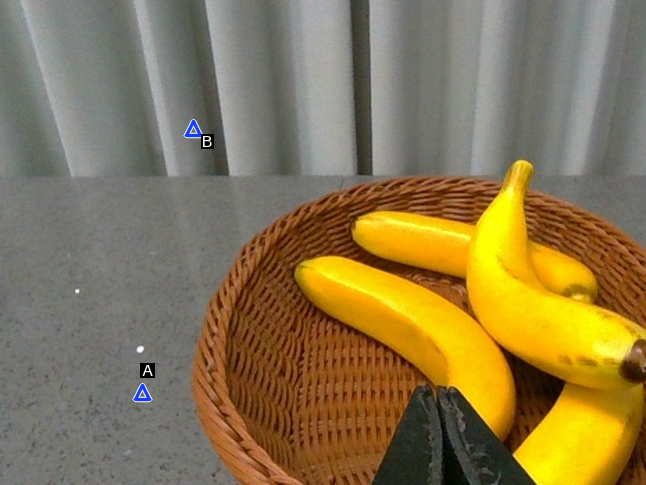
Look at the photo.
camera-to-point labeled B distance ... 65.7 cm
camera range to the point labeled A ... 33.8 cm
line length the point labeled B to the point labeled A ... 39.0 cm
